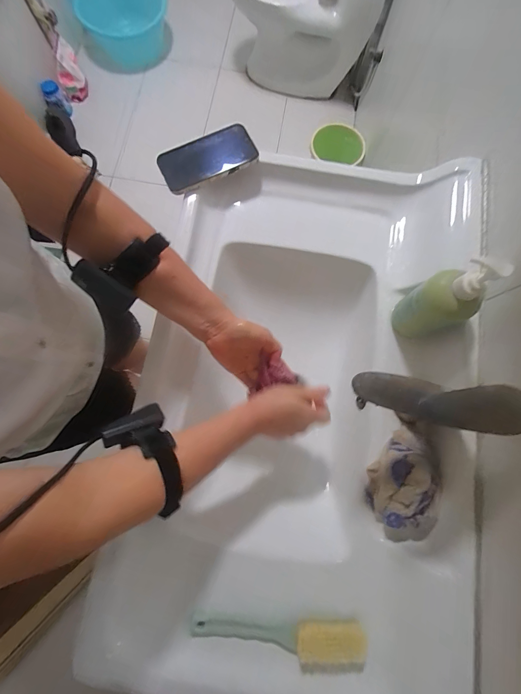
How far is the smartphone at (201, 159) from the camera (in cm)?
48.7
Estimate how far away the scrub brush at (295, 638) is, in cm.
37.5
